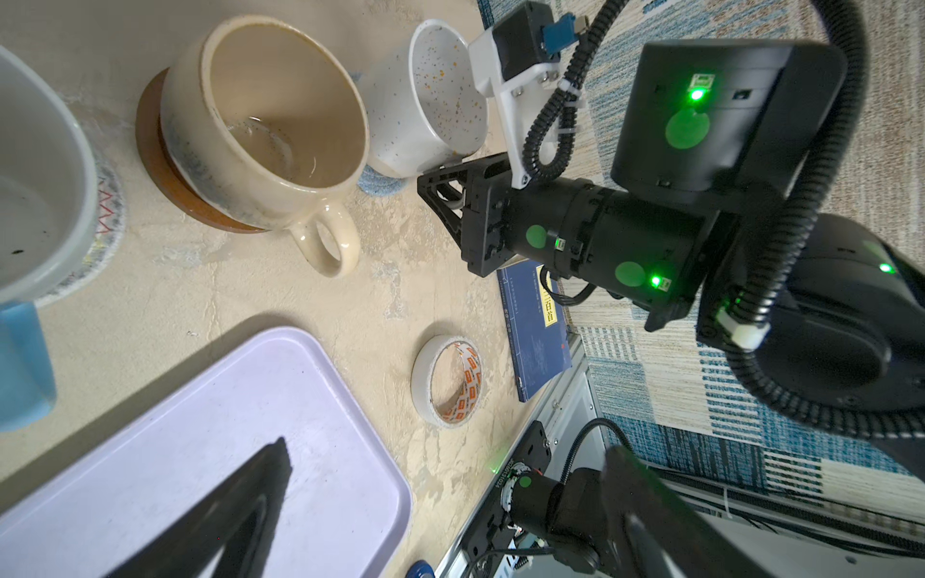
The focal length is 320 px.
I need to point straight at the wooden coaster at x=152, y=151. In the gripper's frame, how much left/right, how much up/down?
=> Left: 171 millimeters, up: 65 millimeters
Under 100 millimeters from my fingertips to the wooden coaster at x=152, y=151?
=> No
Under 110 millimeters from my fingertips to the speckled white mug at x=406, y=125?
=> No
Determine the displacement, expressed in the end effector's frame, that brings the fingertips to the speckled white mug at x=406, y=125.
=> Left: 24 millimeters, up: 76 millimeters, forward: 190 millimeters
